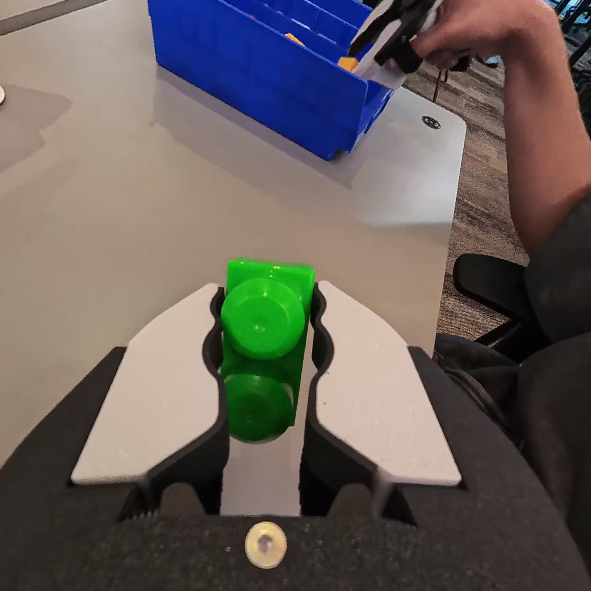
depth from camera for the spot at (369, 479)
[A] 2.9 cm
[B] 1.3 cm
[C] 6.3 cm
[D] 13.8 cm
[C] 6.3 cm
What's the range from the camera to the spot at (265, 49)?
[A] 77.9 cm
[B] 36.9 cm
[B] 36.9 cm
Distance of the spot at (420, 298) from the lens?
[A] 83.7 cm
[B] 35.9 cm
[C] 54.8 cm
[B] 35.9 cm
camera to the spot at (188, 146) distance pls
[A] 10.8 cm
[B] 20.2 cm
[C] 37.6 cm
[C] 37.6 cm
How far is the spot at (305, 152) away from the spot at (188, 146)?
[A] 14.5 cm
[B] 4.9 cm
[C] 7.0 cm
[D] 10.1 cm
[A] 14.5 cm
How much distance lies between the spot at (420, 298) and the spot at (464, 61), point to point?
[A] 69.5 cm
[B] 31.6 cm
[B] 31.6 cm
